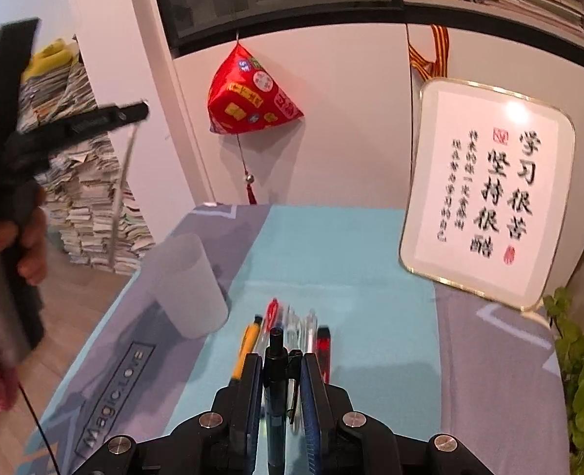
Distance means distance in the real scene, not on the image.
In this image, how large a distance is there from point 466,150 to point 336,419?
1.074ft

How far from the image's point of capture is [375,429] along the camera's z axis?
2.61 inches

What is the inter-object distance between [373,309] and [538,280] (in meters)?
0.209

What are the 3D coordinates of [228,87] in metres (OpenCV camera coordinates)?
(-0.110, -0.277, 0.493)

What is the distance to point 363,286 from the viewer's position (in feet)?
1.148

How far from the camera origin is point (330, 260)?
395 millimetres

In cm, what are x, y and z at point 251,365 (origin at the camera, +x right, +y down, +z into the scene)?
(-1.5, 4.8, 10.5)

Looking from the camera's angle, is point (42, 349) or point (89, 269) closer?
point (42, 349)

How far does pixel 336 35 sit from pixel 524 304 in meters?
0.558

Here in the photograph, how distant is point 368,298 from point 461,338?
11.8 cm

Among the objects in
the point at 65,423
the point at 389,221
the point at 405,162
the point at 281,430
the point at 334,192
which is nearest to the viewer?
the point at 281,430

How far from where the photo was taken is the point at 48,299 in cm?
127.4

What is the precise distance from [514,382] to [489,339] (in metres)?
0.058

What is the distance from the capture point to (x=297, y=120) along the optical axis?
63.9 centimetres

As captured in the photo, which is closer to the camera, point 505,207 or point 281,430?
point 281,430

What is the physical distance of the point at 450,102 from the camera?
0.292m

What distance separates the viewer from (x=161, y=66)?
0.599 metres

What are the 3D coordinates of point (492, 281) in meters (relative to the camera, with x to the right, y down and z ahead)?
(0.237, 0.042, 0.295)

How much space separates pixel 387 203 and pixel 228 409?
0.683m

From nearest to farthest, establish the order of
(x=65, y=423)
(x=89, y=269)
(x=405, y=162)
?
(x=65, y=423) < (x=405, y=162) < (x=89, y=269)

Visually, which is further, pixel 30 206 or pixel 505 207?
pixel 505 207

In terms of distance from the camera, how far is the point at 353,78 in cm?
54.5

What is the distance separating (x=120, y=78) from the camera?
0.596 meters
